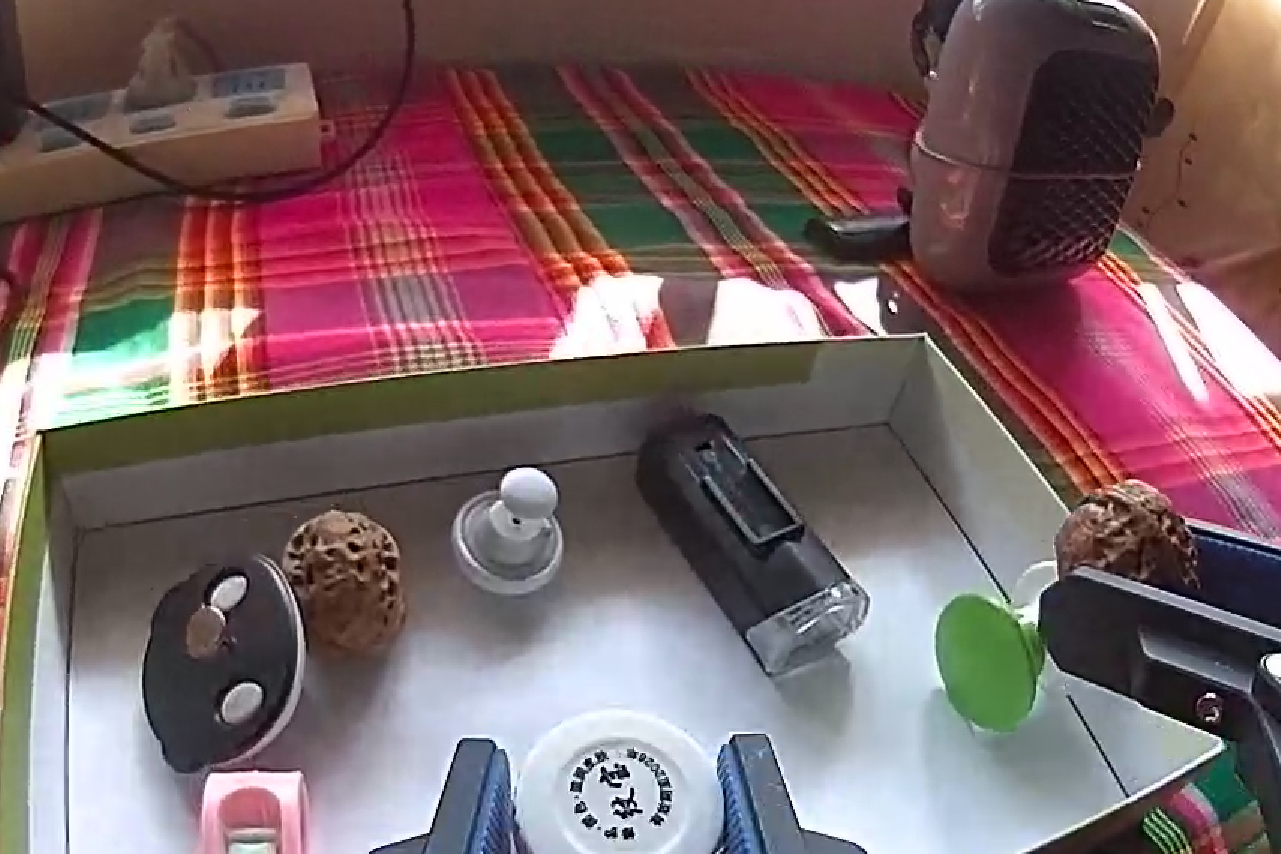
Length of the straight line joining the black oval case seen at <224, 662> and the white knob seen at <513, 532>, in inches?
approx 2.7in
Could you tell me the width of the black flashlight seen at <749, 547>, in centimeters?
Best guess: 2.8cm.
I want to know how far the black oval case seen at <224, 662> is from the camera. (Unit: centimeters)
About 17.0cm.
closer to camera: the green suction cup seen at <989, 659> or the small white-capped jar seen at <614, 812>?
That's the small white-capped jar.
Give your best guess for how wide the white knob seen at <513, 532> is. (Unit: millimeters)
About 25mm.
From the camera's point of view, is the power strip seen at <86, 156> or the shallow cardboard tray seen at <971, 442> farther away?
Looks like the power strip.
